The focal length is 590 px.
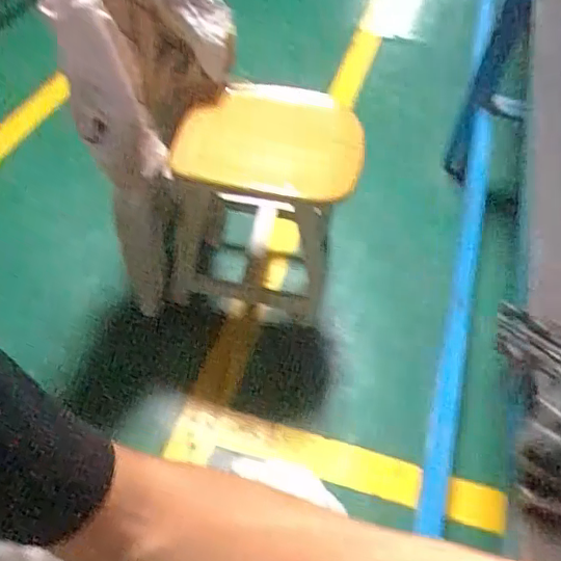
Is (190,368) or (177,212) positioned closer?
(177,212)

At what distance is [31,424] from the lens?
0.335m

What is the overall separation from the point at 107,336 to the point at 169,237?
0.351 m

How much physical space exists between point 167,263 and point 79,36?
1.634ft

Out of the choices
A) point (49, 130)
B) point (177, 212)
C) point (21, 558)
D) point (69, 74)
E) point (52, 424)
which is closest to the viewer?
point (52, 424)

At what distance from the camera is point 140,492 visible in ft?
1.147

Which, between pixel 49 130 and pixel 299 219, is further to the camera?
pixel 299 219

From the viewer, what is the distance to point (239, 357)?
140.1 centimetres

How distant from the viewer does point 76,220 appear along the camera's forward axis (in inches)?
56.97

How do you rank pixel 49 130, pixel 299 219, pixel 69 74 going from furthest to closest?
pixel 299 219, pixel 49 130, pixel 69 74

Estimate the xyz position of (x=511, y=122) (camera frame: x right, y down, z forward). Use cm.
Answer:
(55.5, -38.0, 140.5)

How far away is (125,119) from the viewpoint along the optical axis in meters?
1.056

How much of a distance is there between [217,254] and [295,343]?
27.5 centimetres

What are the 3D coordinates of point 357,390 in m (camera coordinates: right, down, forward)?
(0.182, 0.257, 1.374)

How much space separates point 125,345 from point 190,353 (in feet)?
0.533

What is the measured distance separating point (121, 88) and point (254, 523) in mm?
861

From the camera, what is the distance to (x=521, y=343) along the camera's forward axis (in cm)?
47.7

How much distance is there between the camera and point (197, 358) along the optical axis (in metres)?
1.434

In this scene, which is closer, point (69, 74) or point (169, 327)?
point (69, 74)

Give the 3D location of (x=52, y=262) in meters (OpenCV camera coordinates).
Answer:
(-0.570, -0.045, 1.463)

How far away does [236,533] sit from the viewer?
34.7 cm

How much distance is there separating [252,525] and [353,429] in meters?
1.092

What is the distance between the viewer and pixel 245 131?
1.247 metres
